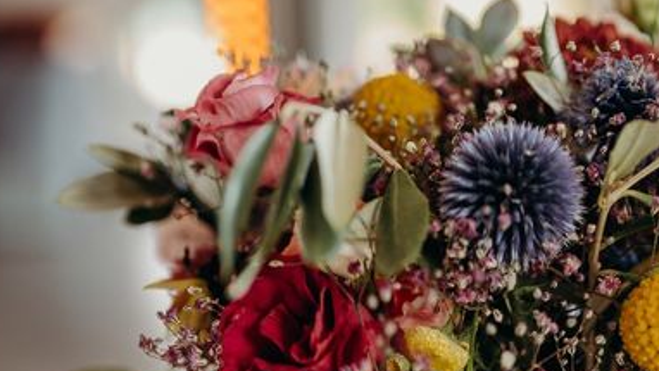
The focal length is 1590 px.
1. If I'm looking through this camera, how far away is the red rose at x=299, y=351? I need it in cm.
48.5
2. I'd like the distance from the camera to the blue globe thistle at x=513, y=190. I need it in cm.
47.2
3. Is distance camera to pixel x=406, y=123 smaller than 40cm? (Y/N)
N
